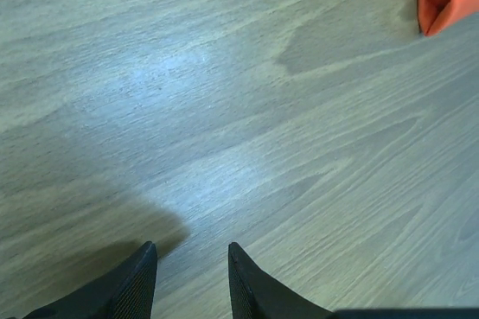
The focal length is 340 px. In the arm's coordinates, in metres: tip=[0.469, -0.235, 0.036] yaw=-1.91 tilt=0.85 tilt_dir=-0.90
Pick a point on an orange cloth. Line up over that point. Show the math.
Orange cloth: at (439, 11)
Spot straight below the gripper: (174, 240)
Gap right in the image ≈ 0.188 m
Gap up in the image ≈ 0.130 m
Image right, in the arm's axes = (cos(yaw), sin(yaw)) = (cos(-1.91), sin(-1.91)) = (-0.333, -0.943)
Image up, in the arm's axes = (-sin(yaw), cos(yaw)) = (0.943, -0.333)
Move = gap right × image right + gap up × image up = 0.188 × (-0.333, -0.943) + 0.130 × (0.943, -0.333) = (0.060, -0.221) m
Target = tip + move = (0.469, -0.235) + (0.060, -0.221) = (0.529, -0.456) m
Length of the move = √(0.060² + (-0.221)²) = 0.229 m
Already lined up (within 0.02 m)? 0.229 ≥ 0.02, so no
